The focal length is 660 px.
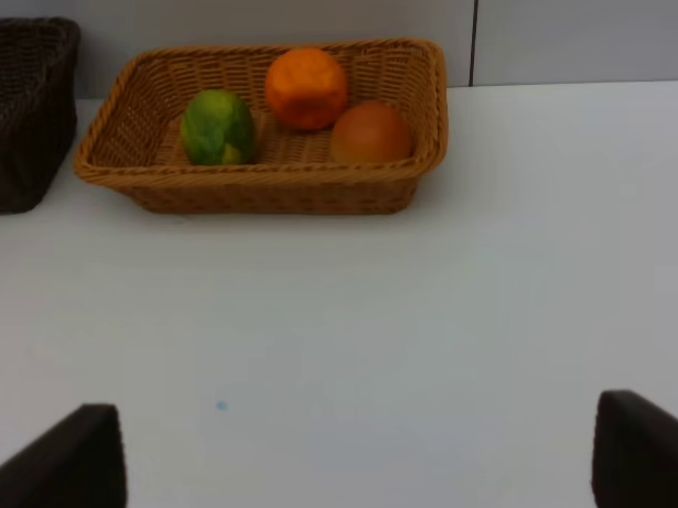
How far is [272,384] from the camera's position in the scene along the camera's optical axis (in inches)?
17.30

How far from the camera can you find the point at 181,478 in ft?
1.31

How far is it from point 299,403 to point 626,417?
13.31 inches

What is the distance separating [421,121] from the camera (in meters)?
0.55

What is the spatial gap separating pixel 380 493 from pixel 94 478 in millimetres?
304

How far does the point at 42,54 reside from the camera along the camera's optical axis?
1.960ft

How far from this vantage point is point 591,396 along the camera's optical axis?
41.9 centimetres

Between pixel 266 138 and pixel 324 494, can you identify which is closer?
pixel 324 494

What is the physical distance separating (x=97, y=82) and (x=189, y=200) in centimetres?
22.0

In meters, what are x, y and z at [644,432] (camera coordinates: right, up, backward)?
(0.046, -0.027, -0.100)

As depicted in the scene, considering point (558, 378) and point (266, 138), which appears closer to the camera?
point (558, 378)

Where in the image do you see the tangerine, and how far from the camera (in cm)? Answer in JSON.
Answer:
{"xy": [305, 88], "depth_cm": 57.0}

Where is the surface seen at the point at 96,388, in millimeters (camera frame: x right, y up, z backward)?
(-162, -90, -447)

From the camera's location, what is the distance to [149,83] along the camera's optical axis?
614 mm

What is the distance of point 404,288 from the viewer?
0.49 m

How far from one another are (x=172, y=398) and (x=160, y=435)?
2.7 centimetres

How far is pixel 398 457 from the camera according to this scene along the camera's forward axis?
1.309 ft
